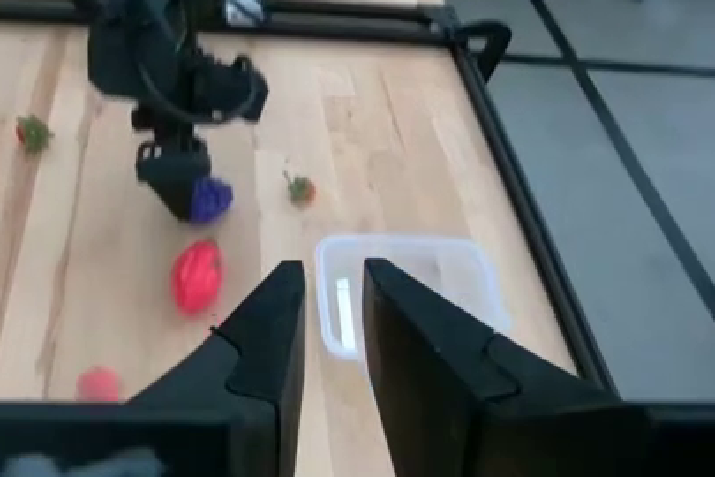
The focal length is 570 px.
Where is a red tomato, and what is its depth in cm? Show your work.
Pixel: (196, 269)
Endpoints: (196, 242), (196, 313)
Size in the image = 313 - 242 = 71 px
Physical size ≈ 6.4 cm
Depth = focal length * physical size / size in the image = 570 * 6.4 / 71 = 51.4 cm
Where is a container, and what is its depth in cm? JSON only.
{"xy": [444, 262], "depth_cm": 60.7}
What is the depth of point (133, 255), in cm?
56.3
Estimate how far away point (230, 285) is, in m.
0.558
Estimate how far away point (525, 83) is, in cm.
225.8
